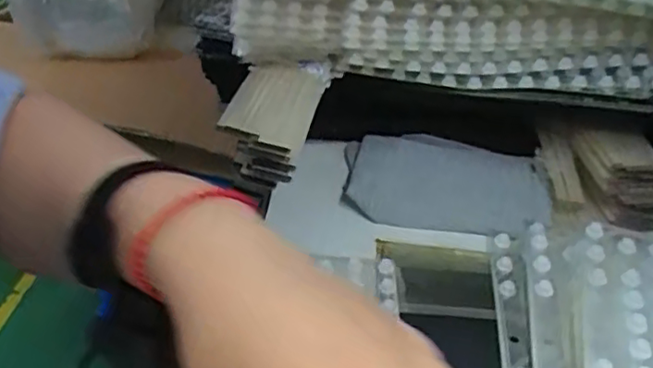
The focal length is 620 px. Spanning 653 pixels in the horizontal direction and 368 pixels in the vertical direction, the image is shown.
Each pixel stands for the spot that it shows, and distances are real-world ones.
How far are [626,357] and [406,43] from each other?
0.794 ft

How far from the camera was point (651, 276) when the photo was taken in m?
0.374

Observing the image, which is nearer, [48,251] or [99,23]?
[48,251]

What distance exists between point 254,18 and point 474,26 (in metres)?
0.160

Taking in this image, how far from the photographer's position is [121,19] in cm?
90.3

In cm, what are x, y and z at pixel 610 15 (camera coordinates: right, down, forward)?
(21.0, -12.5, 45.7)

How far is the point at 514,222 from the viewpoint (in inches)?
17.98

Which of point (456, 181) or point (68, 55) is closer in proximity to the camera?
point (456, 181)

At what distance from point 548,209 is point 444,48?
0.146 m

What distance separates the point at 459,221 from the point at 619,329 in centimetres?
14.8

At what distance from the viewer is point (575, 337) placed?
0.337m

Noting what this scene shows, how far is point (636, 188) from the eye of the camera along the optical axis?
0.474 meters

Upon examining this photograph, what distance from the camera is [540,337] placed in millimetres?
343

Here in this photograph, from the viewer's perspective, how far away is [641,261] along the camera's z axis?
0.388 meters

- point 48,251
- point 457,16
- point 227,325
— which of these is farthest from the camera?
point 457,16

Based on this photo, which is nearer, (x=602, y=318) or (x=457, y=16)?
(x=602, y=318)

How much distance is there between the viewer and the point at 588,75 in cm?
47.5

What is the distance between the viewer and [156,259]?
0.806 ft

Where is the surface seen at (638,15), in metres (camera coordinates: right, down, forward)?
(0.225, -0.122, 0.444)

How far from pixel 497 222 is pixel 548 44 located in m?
0.139

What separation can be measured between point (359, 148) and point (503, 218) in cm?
13.2

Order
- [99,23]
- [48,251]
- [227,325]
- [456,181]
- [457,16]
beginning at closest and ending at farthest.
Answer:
1. [227,325]
2. [48,251]
3. [457,16]
4. [456,181]
5. [99,23]

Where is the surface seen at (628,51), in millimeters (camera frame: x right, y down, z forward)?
(234, -103, 478)
